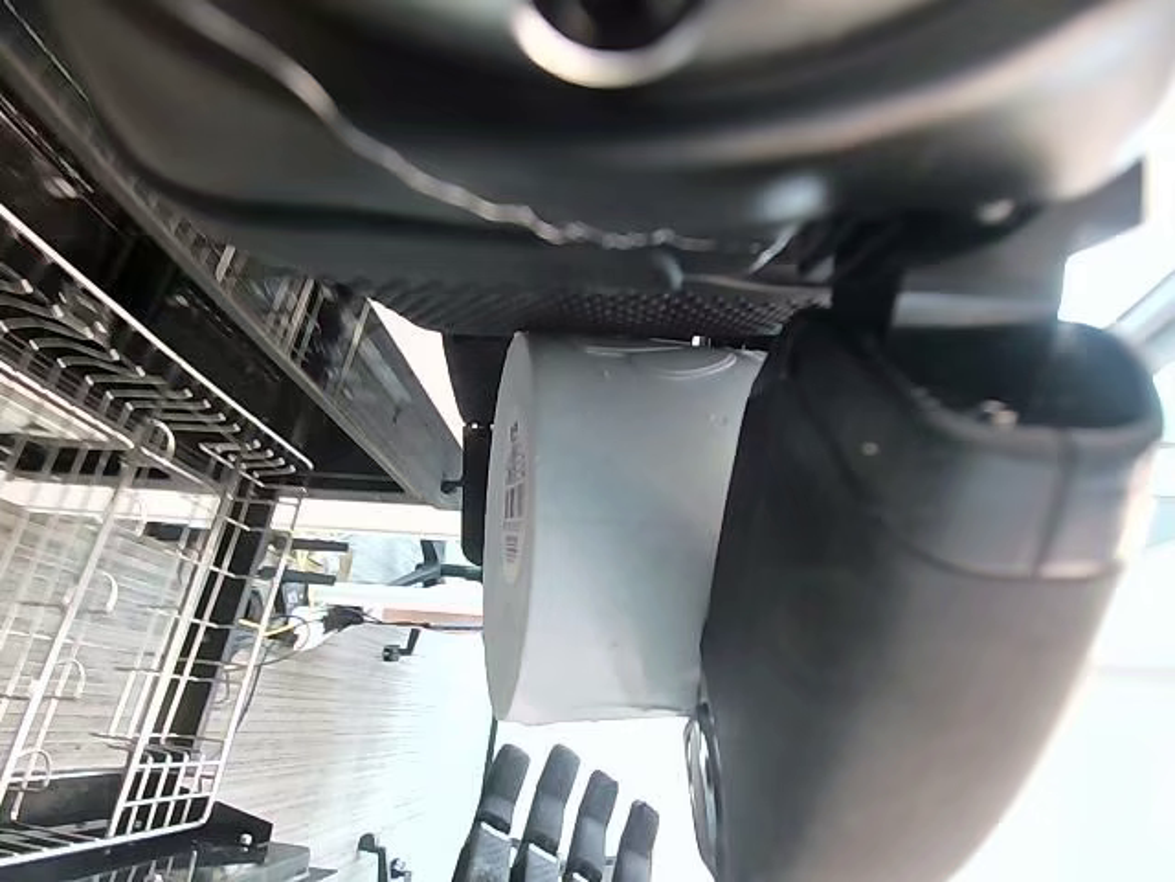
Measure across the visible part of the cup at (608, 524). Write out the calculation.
True span ≈ 6.1 cm
Edges: (580, 721), (635, 343)
Apparent span = sqrt((635 - 580)^2 + (721 - 343)^2) = 382 px
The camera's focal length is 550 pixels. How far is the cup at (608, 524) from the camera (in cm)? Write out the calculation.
Depth = focal length * true span / apparent span = 550 * 6.1 / 382 = 8.8 cm
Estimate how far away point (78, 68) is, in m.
0.041
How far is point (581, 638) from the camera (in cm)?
8.4
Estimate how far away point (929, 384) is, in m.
0.046
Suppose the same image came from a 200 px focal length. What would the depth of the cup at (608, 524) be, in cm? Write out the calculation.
Depth = focal length * true span / apparent span = 200 * 6.1 / 382 = 3.2 cm
